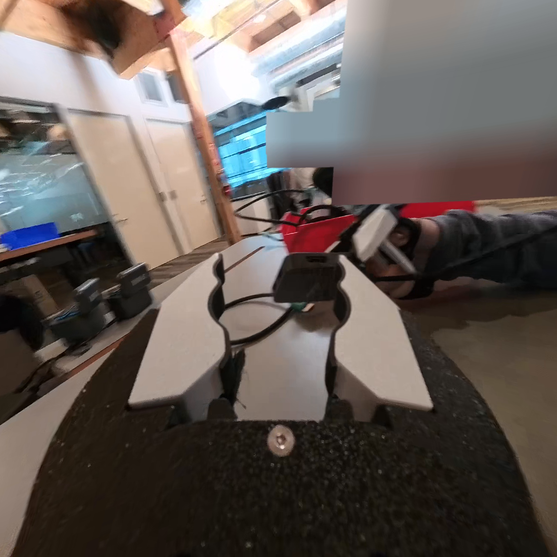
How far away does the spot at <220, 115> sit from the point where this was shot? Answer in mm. The spot at <220, 115> sits 4837 millimetres from the camera.
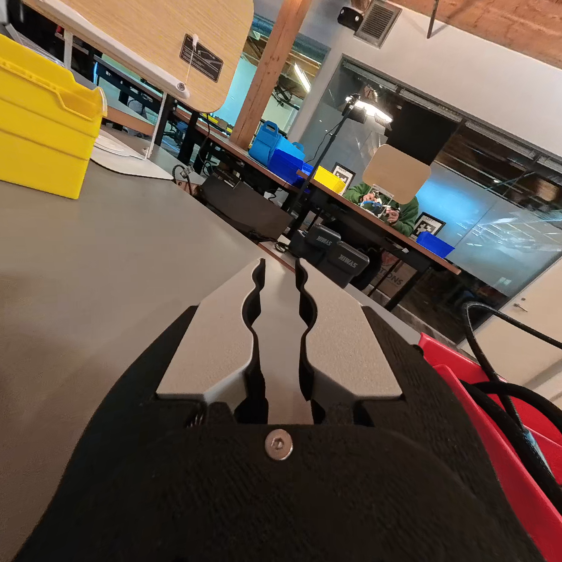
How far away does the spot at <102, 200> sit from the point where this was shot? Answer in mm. The spot at <102, 200> sits 303 millimetres from the camera.
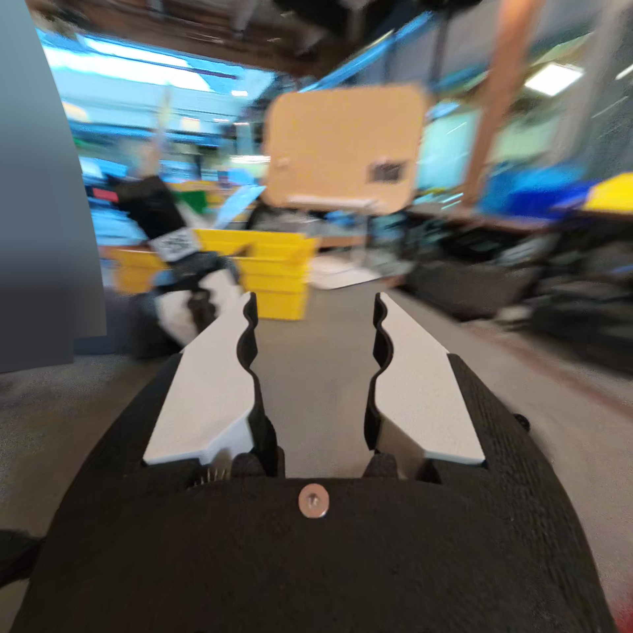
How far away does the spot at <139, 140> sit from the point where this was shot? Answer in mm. The spot at <139, 140> sits 4341 millimetres from the camera.
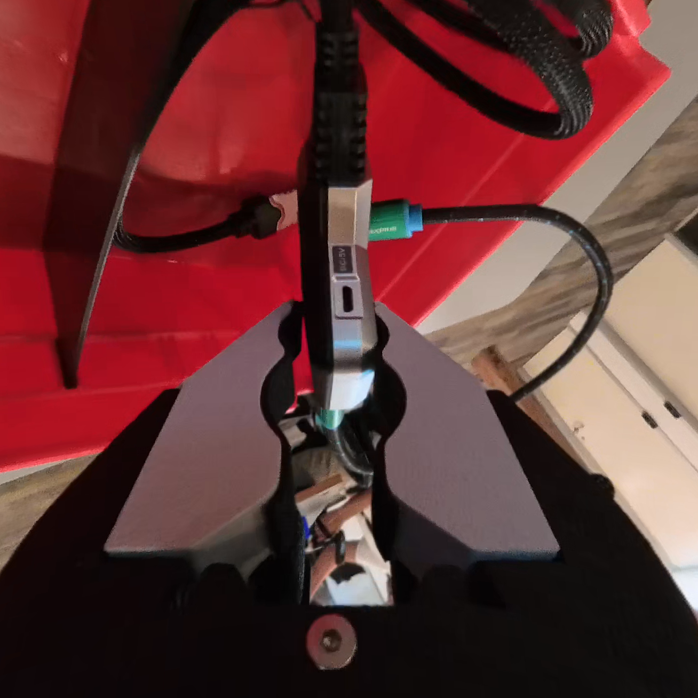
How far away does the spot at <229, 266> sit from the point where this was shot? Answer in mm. The spot at <229, 266> sits 262 millimetres from the camera.
